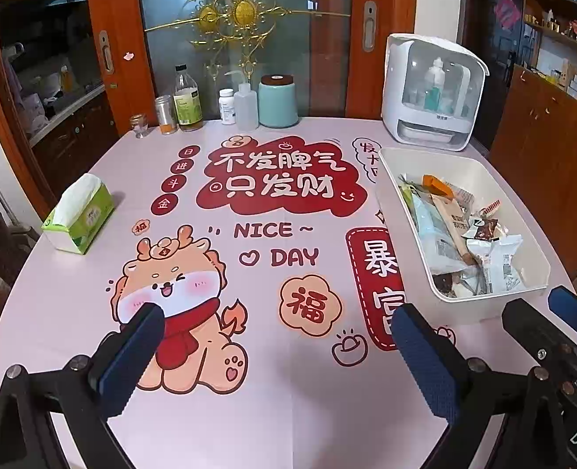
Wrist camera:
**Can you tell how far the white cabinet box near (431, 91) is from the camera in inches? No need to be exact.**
About 22 inches

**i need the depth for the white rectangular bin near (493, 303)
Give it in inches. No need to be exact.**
About 10 inches

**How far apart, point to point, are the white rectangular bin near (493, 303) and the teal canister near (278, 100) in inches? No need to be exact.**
About 25 inches

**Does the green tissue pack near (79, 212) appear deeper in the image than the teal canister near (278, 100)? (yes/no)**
No

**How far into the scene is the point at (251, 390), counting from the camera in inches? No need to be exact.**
About 10 inches

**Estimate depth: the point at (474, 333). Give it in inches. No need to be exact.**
About 12 inches

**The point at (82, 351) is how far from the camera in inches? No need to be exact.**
About 11 inches

